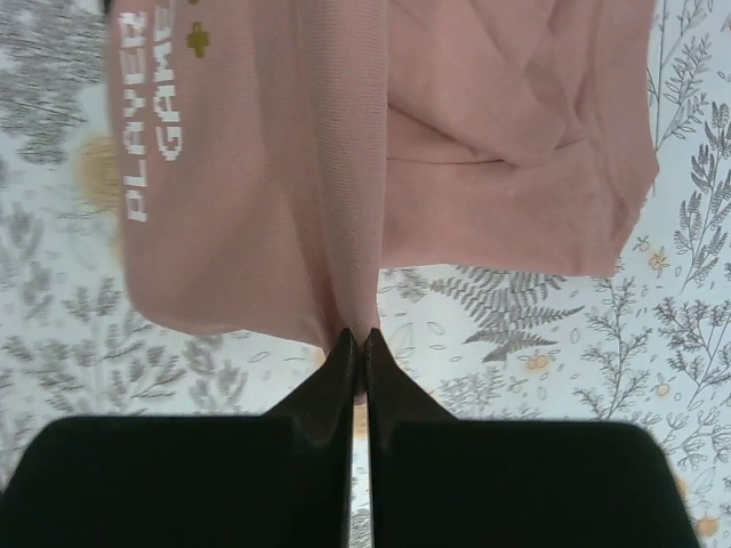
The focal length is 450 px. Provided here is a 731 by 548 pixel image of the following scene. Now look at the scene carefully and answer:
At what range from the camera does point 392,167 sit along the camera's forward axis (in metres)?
0.234

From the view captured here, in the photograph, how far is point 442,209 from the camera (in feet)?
0.797

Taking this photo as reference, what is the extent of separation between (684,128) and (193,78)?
0.258 meters

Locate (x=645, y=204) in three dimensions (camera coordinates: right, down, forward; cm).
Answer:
(16.5, -4.4, 26.3)

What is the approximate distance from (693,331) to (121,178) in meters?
0.344

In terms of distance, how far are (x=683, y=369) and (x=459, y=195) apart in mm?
205

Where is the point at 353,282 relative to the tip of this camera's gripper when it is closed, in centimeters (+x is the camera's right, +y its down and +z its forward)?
(-0.2, -1.8, -0.9)

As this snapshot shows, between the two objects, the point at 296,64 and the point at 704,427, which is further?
the point at 704,427

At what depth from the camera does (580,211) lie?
0.819 ft

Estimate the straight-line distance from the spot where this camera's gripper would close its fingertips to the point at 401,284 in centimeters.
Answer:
12.3

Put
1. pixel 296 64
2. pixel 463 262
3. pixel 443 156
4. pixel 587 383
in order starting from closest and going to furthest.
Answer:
pixel 296 64 < pixel 443 156 < pixel 463 262 < pixel 587 383

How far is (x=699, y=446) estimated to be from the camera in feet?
1.061

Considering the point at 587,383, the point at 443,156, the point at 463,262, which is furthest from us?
the point at 587,383

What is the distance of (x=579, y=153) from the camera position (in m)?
0.242

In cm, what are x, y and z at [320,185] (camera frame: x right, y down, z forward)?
(-1.4, -2.9, 13.9)

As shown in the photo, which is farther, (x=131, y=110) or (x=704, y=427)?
(x=704, y=427)

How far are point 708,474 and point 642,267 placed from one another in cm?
18.5

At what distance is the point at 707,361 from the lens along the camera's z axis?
30.0 centimetres

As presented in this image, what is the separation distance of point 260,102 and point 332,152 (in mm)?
35

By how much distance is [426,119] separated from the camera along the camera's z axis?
0.222 m

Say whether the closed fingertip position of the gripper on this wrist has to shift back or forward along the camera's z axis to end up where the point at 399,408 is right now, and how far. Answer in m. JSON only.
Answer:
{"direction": "back", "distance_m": 0.067}

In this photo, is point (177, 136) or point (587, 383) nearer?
point (177, 136)

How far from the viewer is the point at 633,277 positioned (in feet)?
0.910

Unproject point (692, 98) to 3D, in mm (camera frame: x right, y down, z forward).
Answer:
(180, -100, 245)

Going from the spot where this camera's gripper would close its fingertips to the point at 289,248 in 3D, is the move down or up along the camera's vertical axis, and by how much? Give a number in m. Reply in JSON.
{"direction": "up", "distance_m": 0.030}

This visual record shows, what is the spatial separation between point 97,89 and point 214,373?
17.0cm

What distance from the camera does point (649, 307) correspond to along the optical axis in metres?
0.284
